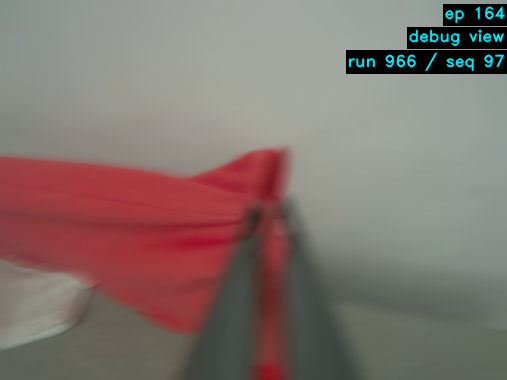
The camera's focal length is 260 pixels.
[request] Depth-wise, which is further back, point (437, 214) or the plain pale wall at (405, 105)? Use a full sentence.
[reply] Of the pair point (437, 214) and the plain pale wall at (405, 105), the one farther out is point (437, 214).
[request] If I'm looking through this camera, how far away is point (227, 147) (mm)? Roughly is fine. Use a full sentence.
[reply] As far as I can tell, point (227, 147) is 261 millimetres from the camera.
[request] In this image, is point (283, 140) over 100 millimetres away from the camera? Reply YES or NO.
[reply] YES
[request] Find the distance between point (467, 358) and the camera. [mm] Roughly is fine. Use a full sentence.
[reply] The distance from the camera to point (467, 358) comes out to 229 millimetres.
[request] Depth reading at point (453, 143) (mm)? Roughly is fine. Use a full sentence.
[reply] In this image, the depth of point (453, 143) is roughly 212 millimetres.
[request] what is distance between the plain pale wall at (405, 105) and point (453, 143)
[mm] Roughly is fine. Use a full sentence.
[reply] Measured point to point, the plain pale wall at (405, 105) and point (453, 143) are 59 millimetres apart.
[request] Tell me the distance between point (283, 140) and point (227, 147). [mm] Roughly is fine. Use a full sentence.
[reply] The actual distance between point (283, 140) and point (227, 147) is close to 57 millimetres.
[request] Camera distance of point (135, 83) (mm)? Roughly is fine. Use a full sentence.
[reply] The distance between the lens and point (135, 83) is 243 millimetres.
